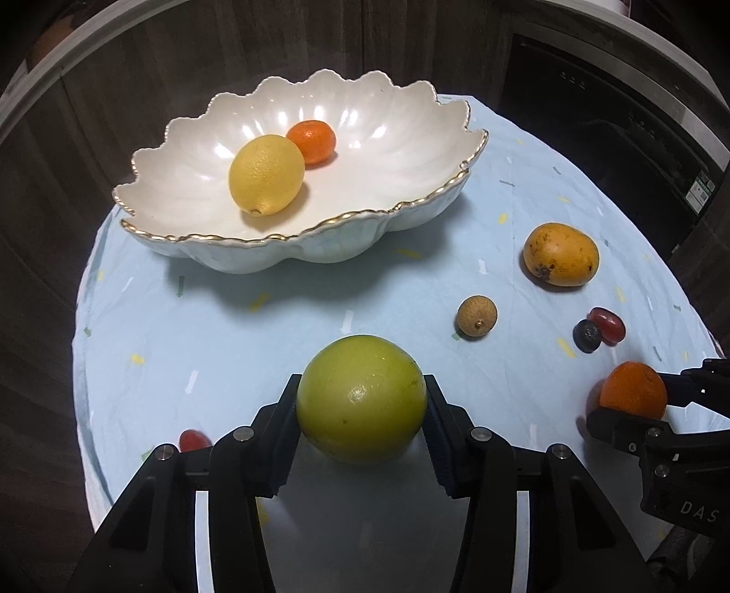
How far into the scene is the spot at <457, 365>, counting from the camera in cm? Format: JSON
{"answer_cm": 14.0}
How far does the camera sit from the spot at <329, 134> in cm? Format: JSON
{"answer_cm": 20.6}
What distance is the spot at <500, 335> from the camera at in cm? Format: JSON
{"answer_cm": 14.8}
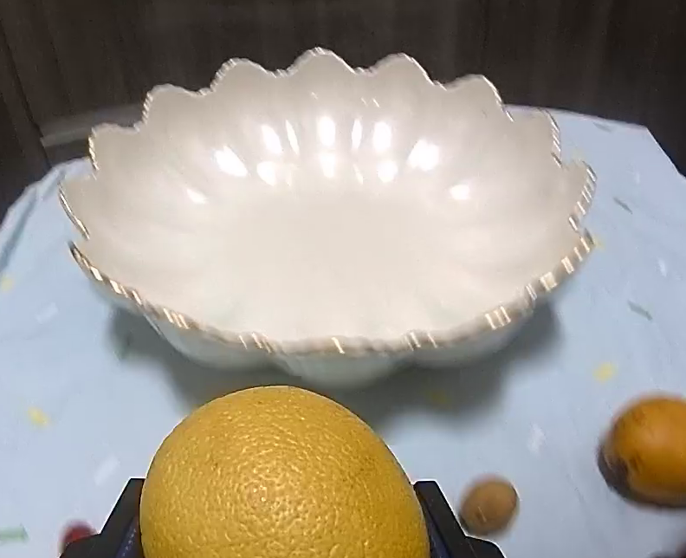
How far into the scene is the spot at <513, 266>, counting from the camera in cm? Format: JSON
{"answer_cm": 28.1}
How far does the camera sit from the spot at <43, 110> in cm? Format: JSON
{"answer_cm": 59.6}
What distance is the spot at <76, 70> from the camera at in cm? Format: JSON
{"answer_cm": 57.1}
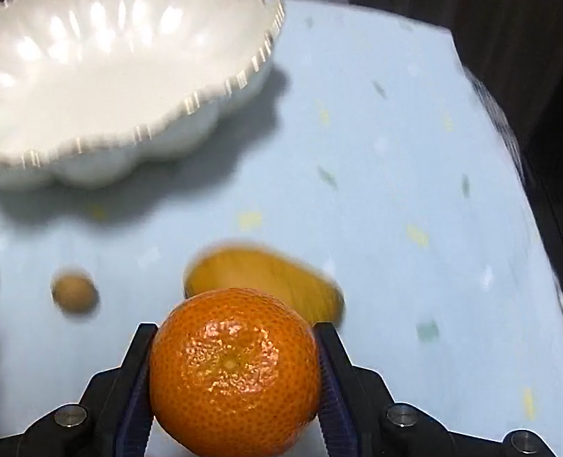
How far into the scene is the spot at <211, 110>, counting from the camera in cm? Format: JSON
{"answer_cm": 22.1}
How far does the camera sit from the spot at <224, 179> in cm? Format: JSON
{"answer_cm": 26.4}
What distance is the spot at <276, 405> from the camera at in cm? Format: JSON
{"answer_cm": 8.7}
